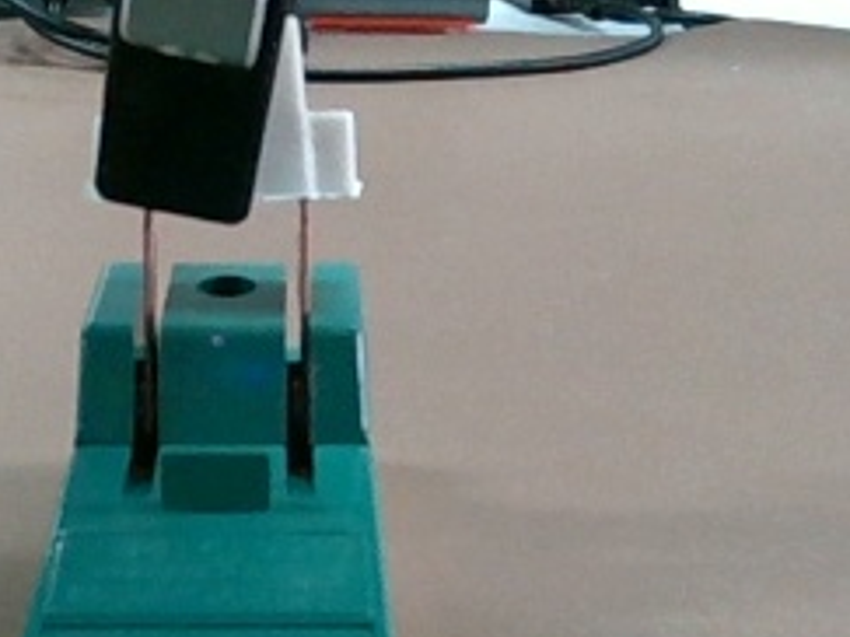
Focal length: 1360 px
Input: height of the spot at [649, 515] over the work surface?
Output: Approximately 0.0 centimetres.
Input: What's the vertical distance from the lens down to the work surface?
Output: Approximately 12.4 centimetres.
